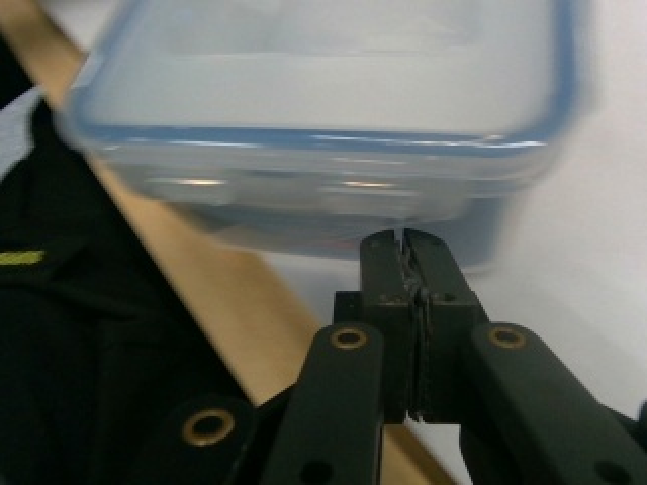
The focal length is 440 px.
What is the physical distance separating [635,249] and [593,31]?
102 mm

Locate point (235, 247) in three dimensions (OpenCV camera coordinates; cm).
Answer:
(-3.4, 0.2, 17.4)

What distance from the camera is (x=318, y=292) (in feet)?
0.511

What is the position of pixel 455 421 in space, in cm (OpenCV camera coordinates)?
(2.3, 3.1, 7.5)

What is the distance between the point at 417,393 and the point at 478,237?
0.082m

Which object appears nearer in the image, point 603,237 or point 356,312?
point 356,312

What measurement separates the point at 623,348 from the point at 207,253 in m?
0.148

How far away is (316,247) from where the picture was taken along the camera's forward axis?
160 mm

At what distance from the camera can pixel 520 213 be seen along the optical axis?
14.6cm

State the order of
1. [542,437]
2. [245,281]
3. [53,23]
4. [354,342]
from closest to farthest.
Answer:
[542,437] < [354,342] < [245,281] < [53,23]

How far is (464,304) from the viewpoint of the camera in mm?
77

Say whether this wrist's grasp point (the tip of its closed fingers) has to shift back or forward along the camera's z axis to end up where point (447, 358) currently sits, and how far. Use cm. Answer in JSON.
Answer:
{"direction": "back", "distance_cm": 3.5}

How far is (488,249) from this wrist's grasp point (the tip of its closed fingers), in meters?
0.050

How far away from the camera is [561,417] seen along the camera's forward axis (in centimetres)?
5.1

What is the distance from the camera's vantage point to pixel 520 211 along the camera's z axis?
14.7 centimetres

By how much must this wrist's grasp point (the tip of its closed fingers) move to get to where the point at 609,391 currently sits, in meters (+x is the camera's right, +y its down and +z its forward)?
(0.062, 0.036, 0.005)

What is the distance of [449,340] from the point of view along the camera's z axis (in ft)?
0.250

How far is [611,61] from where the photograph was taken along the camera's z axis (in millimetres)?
165

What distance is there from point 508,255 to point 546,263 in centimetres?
1.2

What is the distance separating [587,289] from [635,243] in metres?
0.023

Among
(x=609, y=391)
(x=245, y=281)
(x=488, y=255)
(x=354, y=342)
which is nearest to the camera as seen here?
(x=354, y=342)

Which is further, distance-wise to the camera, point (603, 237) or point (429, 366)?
point (603, 237)

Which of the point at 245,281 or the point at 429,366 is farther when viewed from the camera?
the point at 245,281

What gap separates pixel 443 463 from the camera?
0.124 metres

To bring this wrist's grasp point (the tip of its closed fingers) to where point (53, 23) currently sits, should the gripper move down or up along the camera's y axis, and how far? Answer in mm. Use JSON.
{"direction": "up", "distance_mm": 140}

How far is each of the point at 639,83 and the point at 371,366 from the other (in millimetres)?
167

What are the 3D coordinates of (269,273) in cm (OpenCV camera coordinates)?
(-1.9, 1.2, 16.6)
